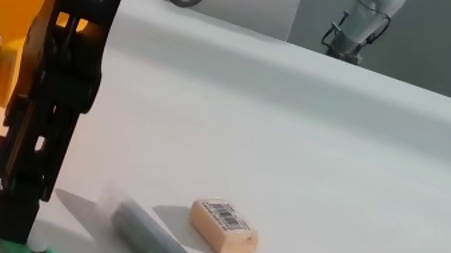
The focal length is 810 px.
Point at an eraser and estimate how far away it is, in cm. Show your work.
Pixel: (215, 217)
Opposite edges: (207, 242), (239, 213)
Size in the image = √((239 - 207)² + (242 - 213)²) = 43 px
Real size ≈ 2.2 cm
Depth = focal length × real size / size in the image = 810 × 2.2 / 43 = 41.4 cm
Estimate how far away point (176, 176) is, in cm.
45.7
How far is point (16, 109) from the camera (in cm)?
34.0
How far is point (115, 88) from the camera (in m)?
0.554
